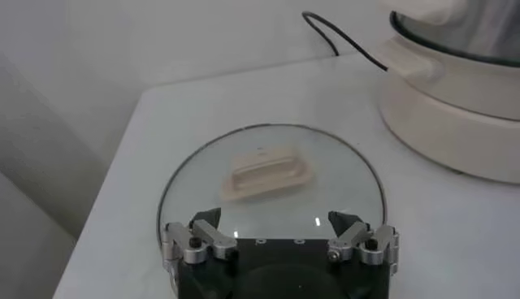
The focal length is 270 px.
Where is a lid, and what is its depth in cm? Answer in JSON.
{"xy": [280, 174], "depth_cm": 32.3}
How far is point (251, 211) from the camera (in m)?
0.327
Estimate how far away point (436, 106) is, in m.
0.312
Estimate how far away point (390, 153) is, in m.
0.377
